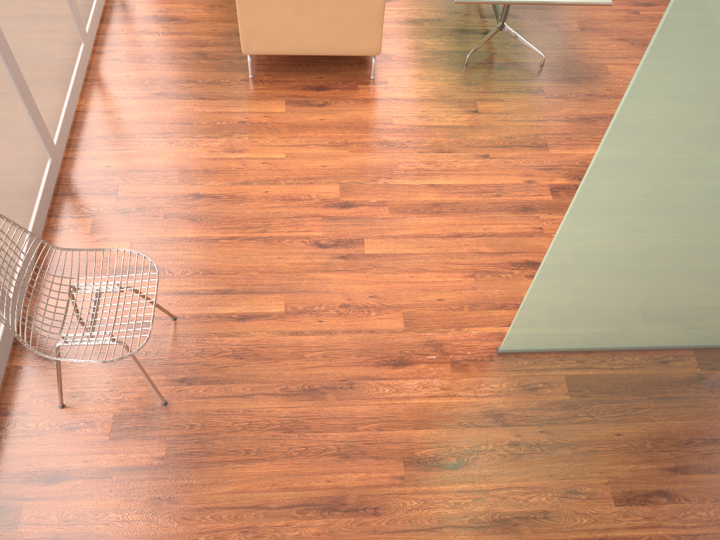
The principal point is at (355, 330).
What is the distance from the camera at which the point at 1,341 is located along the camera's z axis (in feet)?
9.04

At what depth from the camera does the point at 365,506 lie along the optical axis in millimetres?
2560

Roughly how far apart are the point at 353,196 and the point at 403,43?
4.83ft

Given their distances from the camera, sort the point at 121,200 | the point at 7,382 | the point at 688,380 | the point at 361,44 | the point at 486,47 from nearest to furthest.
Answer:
the point at 7,382 → the point at 688,380 → the point at 121,200 → the point at 361,44 → the point at 486,47

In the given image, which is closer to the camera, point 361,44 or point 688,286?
point 688,286

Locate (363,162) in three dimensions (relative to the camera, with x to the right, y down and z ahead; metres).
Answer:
(0.05, -0.98, 3.62)

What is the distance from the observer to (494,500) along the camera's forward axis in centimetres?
260

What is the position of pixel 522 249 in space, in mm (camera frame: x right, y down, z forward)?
(899, -435, 3333)

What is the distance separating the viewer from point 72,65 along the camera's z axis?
3689 mm

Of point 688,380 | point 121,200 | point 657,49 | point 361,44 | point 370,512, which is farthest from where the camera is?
point 361,44

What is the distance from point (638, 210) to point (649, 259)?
33 cm

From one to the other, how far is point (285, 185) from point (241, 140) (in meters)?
0.45

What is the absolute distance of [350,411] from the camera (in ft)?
9.13

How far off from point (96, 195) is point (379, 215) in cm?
155

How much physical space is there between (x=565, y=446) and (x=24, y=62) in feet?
10.4

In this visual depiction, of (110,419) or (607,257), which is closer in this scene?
(607,257)

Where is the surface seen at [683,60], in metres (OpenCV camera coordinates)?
(0.87, -0.72, 1.65)

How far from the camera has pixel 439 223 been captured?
134 inches

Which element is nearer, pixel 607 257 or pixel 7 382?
pixel 607 257

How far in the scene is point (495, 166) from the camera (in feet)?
12.0

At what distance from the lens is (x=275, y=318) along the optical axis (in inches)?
119

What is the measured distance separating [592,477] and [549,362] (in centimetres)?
57

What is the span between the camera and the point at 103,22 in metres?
4.20
